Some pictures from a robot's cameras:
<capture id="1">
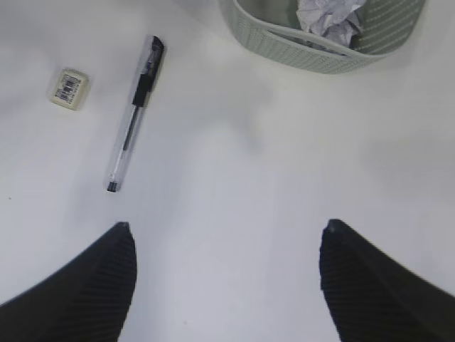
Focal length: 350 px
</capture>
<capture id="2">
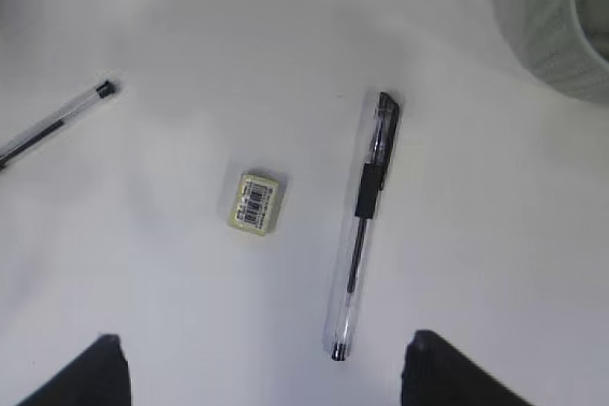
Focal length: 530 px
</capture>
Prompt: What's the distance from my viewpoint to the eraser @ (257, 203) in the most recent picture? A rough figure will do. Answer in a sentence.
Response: The range from the camera to the eraser @ (257, 203) in the most recent picture is 295 mm.

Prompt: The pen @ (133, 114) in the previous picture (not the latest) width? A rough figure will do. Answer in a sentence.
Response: The true width of the pen @ (133, 114) in the previous picture (not the latest) is 17 mm.

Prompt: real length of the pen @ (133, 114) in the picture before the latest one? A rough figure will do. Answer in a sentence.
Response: Lengthwise, the pen @ (133, 114) in the picture before the latest one comes in at around 150 mm.

